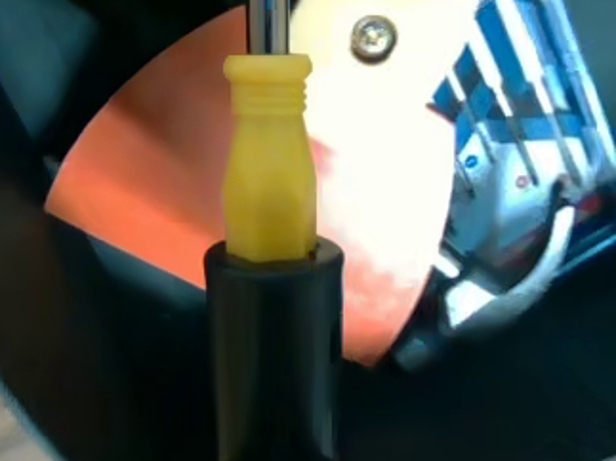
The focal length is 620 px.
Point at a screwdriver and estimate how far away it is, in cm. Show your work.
Position in the image: (273, 265)
Edge pixels: (207, 293), (341, 289)
Apparent size = √((341 − 207)² + (293 − 289)²) = 134 px
True size ≈ 1.7 cm
Depth = focal length × true size ÷ apparent size = 620 × 1.7 ÷ 134 = 7.9 cm
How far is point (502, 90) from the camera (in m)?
0.170
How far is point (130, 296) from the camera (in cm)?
18.0
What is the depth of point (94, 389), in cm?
15.0
